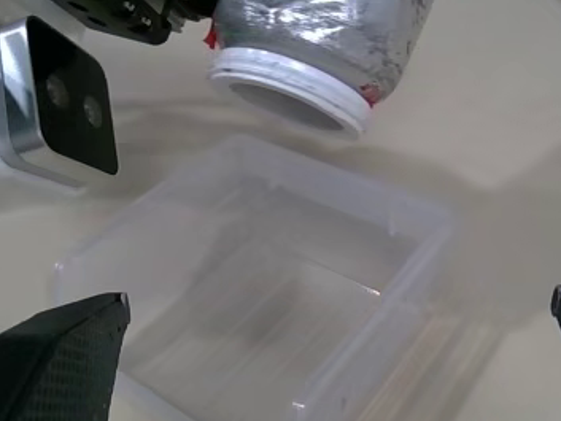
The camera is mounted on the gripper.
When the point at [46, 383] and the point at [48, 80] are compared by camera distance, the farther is the point at [48, 80].
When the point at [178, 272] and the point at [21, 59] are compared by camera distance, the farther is the point at [178, 272].
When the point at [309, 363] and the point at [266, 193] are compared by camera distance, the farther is the point at [266, 193].
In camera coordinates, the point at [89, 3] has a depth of 7.6 inches.
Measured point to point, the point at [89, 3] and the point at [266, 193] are 5.3 inches apart.
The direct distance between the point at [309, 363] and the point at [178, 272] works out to 2.9 inches.
